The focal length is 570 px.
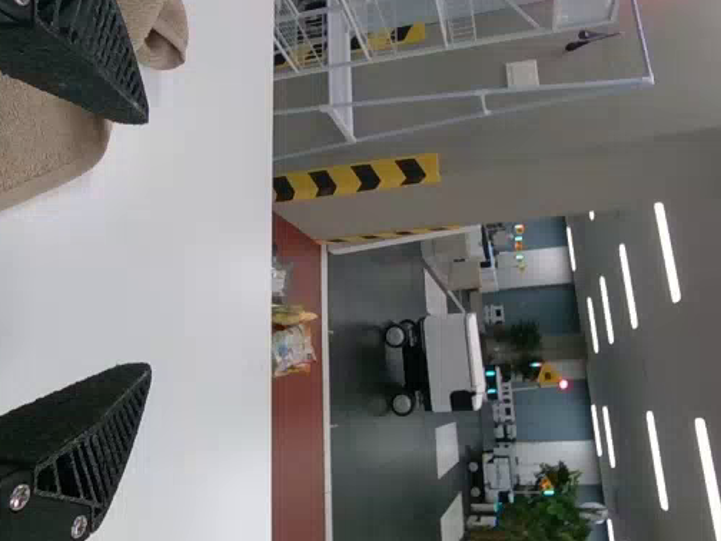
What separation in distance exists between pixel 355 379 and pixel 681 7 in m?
2.64

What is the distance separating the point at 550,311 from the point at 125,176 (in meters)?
10.17

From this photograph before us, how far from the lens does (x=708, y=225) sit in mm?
4783

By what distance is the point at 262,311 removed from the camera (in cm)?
55.4

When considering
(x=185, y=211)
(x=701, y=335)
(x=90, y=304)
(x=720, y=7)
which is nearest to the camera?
(x=90, y=304)

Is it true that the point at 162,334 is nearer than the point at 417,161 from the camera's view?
Yes

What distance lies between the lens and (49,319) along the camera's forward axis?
0.30 m

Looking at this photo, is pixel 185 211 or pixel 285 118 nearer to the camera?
pixel 185 211

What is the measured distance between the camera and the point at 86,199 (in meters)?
0.34

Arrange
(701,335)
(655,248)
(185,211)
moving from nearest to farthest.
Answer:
(185,211) < (701,335) < (655,248)

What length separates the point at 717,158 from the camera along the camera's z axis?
220.0cm

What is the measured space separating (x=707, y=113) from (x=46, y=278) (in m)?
2.25

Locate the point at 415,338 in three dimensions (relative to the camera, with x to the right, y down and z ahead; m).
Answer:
(0.440, 0.542, 4.564)

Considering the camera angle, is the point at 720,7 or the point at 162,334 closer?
the point at 162,334

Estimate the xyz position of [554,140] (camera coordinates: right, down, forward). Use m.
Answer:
(0.737, -0.495, 2.116)

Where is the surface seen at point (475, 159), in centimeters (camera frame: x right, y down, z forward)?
(45.3, -43.9, 220.1)

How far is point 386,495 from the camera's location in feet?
13.57

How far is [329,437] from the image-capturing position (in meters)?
3.10

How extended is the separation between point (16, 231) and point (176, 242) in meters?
0.14

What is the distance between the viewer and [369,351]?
4.09 m

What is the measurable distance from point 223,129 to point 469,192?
2.04m

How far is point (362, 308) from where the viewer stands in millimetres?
3973

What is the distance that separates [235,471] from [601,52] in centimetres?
220.1
